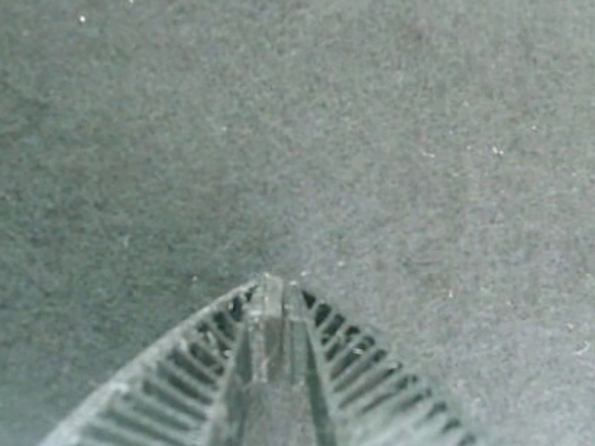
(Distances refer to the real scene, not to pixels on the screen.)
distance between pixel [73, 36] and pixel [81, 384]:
7.1 centimeters
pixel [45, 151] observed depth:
13.7 centimeters
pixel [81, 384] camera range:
13.5 centimeters
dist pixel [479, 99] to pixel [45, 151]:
9.3 centimeters
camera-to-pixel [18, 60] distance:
13.8 centimeters
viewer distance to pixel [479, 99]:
14.1 centimeters
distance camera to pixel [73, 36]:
13.9 centimeters
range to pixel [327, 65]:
14.0 centimeters
